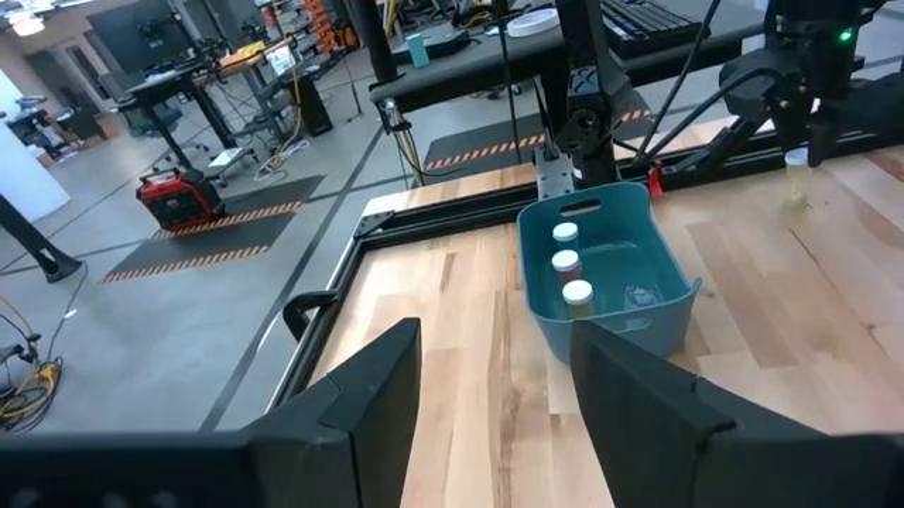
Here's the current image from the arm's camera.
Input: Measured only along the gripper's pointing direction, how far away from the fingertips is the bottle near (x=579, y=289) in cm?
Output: 29.7 cm
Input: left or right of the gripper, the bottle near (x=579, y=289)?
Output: Right
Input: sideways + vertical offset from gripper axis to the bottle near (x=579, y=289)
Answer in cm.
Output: Right: 10.5 cm, then down: 11.8 cm
